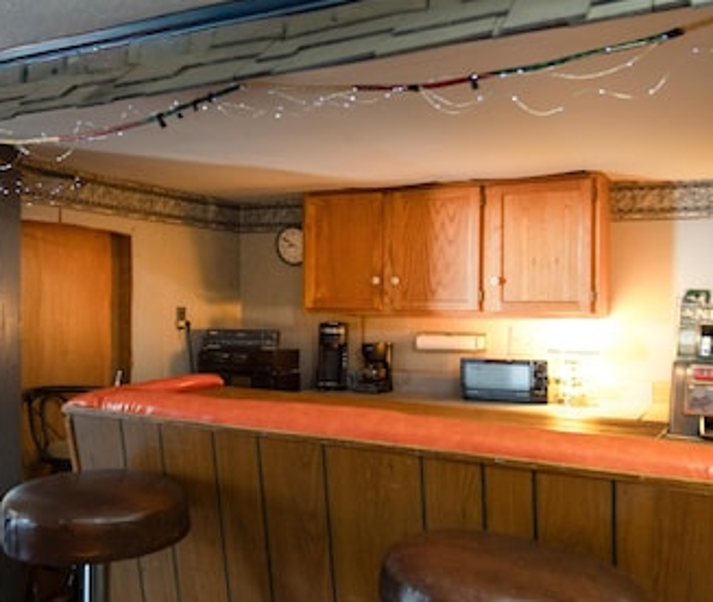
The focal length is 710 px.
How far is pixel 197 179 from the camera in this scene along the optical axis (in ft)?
13.2

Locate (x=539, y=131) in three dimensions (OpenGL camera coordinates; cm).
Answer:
(72, 66, -274)

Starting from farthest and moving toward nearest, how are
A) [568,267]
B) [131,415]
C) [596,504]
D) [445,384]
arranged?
1. [445,384]
2. [568,267]
3. [131,415]
4. [596,504]

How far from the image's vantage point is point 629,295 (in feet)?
12.6

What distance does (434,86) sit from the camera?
2035 mm

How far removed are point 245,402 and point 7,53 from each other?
4.97ft

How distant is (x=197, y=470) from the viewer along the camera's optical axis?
1.90 metres

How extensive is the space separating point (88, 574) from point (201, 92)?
4.59 feet

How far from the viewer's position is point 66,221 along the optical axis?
3846mm

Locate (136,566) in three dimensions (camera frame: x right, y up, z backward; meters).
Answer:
(-0.62, -0.76, -2.08)

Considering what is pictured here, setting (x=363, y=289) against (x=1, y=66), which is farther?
(x=363, y=289)

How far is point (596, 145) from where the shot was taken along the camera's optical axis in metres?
2.94

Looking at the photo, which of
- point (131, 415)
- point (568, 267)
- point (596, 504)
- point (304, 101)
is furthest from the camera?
point (568, 267)

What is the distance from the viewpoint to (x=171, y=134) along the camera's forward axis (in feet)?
9.49

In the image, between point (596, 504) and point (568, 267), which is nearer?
point (596, 504)

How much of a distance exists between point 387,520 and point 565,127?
1.70m

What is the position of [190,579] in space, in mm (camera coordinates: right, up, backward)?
(-447, -760, -1974)

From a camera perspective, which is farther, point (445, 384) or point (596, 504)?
point (445, 384)

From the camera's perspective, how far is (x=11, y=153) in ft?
9.54

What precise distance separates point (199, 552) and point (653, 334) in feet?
9.19

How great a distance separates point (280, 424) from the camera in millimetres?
1740

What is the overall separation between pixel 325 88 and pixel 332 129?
0.52 meters

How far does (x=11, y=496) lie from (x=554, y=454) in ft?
3.96
